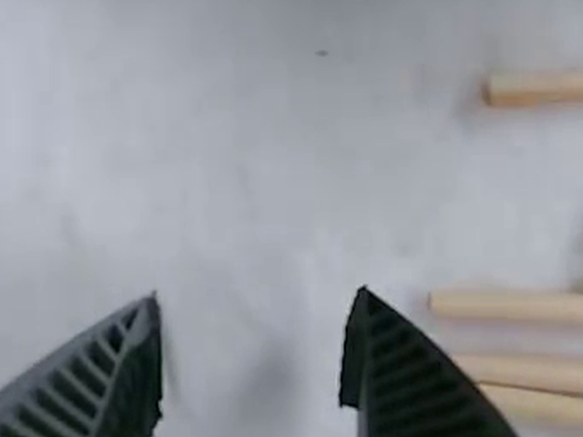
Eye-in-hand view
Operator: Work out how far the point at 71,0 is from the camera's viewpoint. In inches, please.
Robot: 5.4
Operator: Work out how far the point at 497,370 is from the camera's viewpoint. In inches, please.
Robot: 5.6
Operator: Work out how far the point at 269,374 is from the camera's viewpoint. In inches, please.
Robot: 5.6
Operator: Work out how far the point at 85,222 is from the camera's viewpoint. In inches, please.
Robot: 5.4
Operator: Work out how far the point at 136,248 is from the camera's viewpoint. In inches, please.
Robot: 5.5
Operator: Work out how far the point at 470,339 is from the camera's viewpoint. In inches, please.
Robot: 5.7
